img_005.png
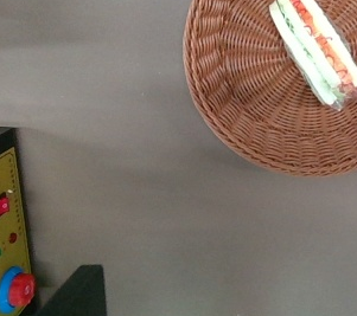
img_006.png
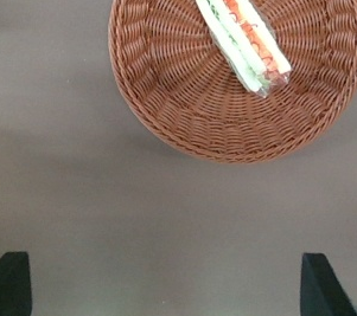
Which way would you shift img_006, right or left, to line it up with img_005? right
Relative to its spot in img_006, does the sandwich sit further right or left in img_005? right
